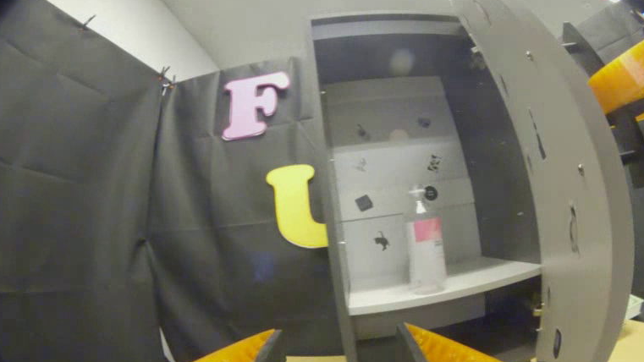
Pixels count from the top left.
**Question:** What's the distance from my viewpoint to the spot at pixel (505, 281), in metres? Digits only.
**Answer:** 0.364

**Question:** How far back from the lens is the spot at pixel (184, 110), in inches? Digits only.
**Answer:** 43.9

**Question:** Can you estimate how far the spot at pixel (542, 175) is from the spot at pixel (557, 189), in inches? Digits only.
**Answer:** 2.0

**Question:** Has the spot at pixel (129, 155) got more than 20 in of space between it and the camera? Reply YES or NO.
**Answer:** YES

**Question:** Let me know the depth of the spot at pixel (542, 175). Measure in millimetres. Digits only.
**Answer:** 347

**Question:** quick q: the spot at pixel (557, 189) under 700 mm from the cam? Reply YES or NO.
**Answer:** YES

